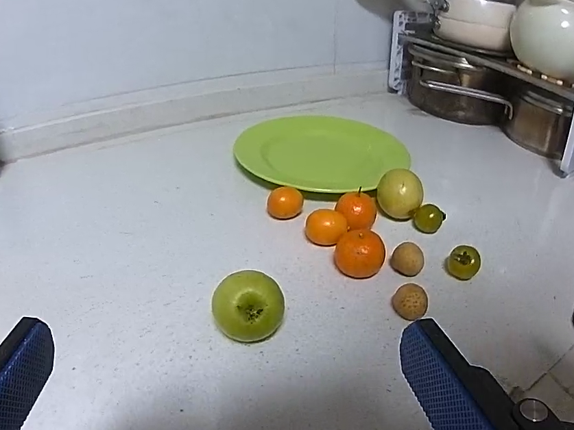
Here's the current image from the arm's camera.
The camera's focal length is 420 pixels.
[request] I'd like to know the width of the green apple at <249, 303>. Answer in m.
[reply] Around 0.048 m.
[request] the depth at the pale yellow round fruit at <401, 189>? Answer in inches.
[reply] Around 15.2 in.
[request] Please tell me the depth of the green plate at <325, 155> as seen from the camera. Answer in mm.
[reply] Around 531 mm.
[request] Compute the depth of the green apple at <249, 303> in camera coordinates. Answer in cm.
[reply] Around 27.1 cm.
